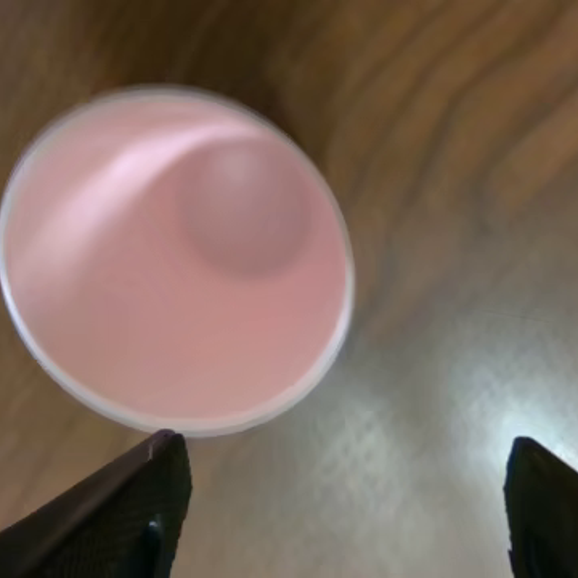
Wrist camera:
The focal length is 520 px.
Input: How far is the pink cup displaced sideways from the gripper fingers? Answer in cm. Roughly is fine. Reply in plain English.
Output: Roughly 6 cm to the left for the pink cup.
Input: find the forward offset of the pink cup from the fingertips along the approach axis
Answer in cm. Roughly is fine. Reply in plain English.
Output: 10 cm from the fingertips.
